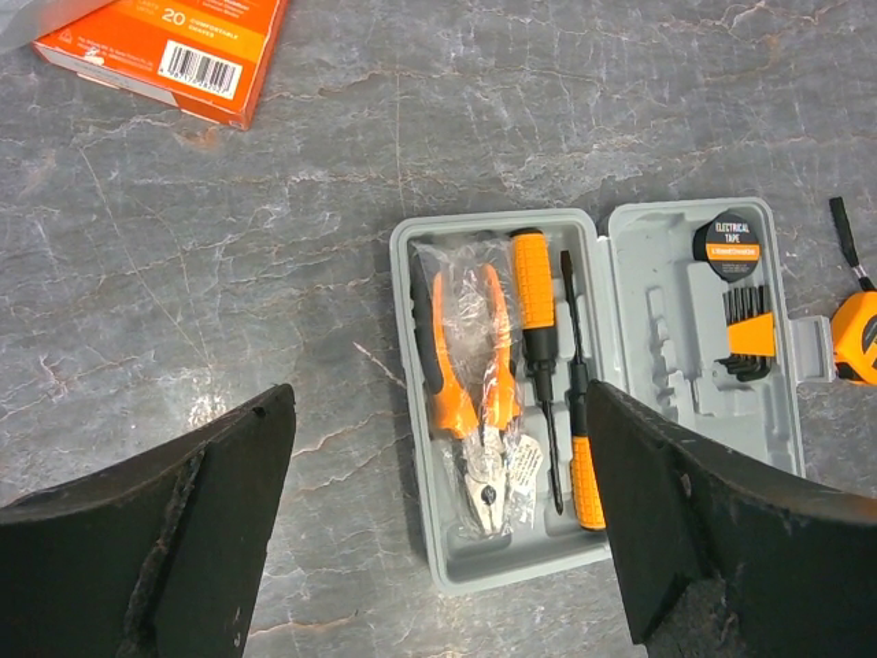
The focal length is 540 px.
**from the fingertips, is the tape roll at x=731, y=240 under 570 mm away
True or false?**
true

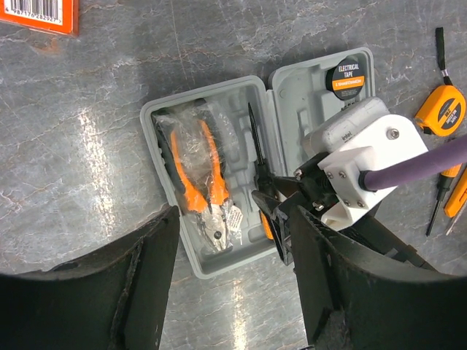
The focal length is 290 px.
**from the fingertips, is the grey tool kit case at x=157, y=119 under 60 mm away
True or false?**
false

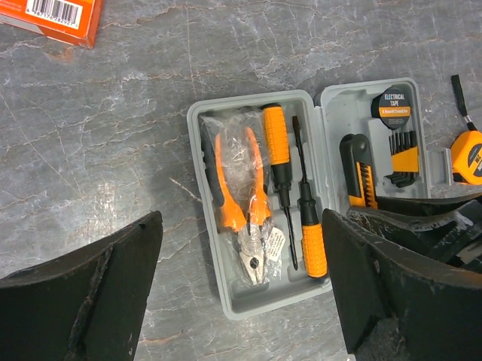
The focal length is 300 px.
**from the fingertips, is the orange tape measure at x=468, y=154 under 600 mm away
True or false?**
true

